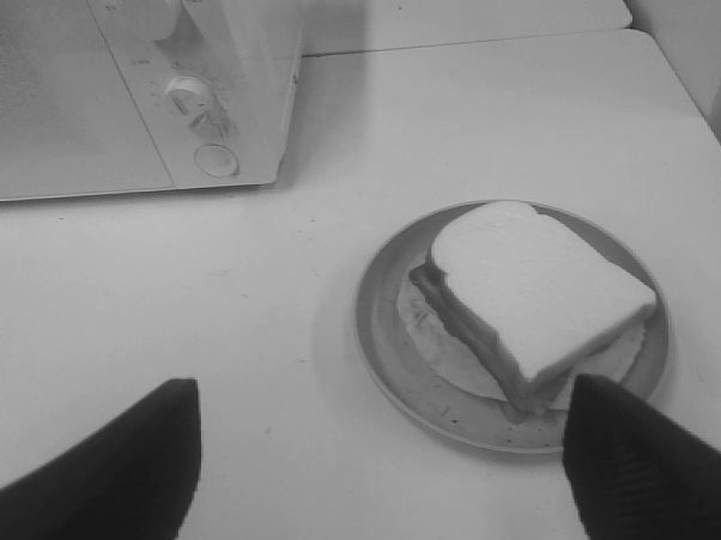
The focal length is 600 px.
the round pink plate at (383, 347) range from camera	42.9 centimetres
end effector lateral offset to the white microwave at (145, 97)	Left 17.8 centimetres
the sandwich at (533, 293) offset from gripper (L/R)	Right 10.0 centimetres
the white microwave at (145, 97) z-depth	47.1 centimetres
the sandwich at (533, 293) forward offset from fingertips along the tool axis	24.5 centimetres
